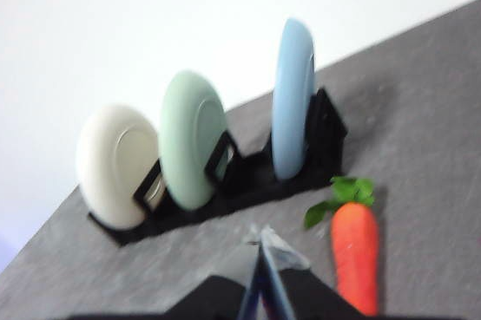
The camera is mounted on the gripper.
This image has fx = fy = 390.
**Question:** Determine if the carrot located at (356, 254) is positioned left of the end effector.
**Answer:** no

**Question:** Find the distance between the carrot located at (356, 254) and the camera. [cm]
**Answer:** 34.1 centimetres

**Question:** Does pointing the jaws straight at the carrot located at (356, 254) require an upward or a downward shift in the gripper camera image?
**Answer:** down

